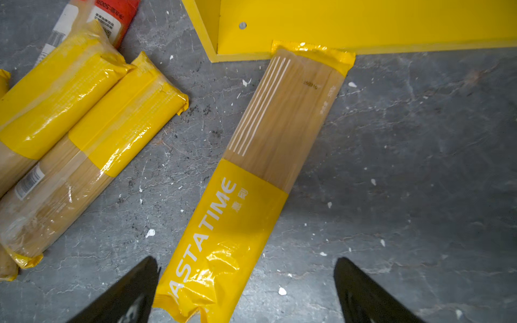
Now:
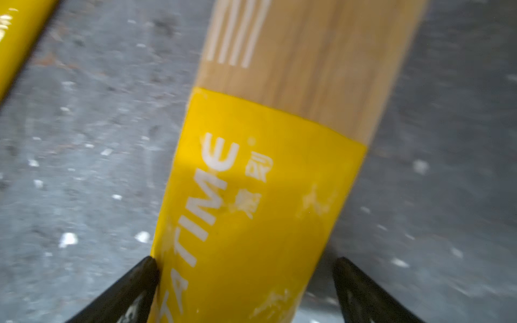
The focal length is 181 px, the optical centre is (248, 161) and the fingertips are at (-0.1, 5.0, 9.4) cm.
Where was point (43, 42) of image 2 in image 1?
[159, 134]
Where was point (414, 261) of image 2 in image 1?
[329, 253]
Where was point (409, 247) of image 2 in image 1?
[327, 245]
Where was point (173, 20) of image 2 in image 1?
[221, 131]
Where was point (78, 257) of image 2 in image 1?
[154, 244]
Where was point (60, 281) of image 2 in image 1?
[140, 258]
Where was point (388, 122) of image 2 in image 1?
[314, 183]
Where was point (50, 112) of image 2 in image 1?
[155, 166]
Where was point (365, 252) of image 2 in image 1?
[306, 247]
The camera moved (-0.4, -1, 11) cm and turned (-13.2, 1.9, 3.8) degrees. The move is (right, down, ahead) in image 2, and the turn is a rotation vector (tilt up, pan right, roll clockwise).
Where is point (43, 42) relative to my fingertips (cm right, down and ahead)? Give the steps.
In image 1: (159, 134)
Lens distortion: small
Corrected for the turn = (159, 134) rotated by (13.2, -1.9, -3.8) degrees = (142, 95)
Shift in x = 142 − 43 = 99 px
Pixels from centre = 142 − 248 = -106 px
Depth = (focal length × move right − pixels from centre × move ahead) ÷ shift = (181 × (-0.4) − (-106) × 11) ÷ 99 = (-72.4 − (-1166)) ÷ 99 = 1093.6 ÷ 99 = 11.0 cm
Right of the camera ≈ -12.4 cm
Down from the camera ≈ -6.8 cm
From the fingertips = (right, down, depth) − fingertips = (-12.4, -6.8, 11.0) − (-0.1, 5.0, 9.4) = (-12.3, -11.8, 1.6) cm
Between the fingers? no
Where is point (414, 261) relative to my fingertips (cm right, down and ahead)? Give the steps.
In image 1: (329, 253)
Lens distortion: small
Corrected for the turn = (329, 253) rotated by (13.2, -1.9, -3.8) degrees = (320, 200)
Shift in x = 320 − 414 = -94 px
Pixels from centre = 320 − 248 = 72 px
Depth = (focal length × move right − pixels from centre × move ahead) ÷ shift = (181 × (-0.4) − 72 × 11) ÷ (-94) = (-72.4 − 792) ÷ (-94) = -864.4 ÷ (-94) = 9.2 cm
Right of the camera ≈ 8.5 cm
Down from the camera ≈ 4.8 cm
From the fingertips = (right, down, depth) − fingertips = (8.5, 4.8, 9.2) − (-0.1, 5.0, 9.4) = (8.6, -0.2, -0.2) cm
Between the fingers? no
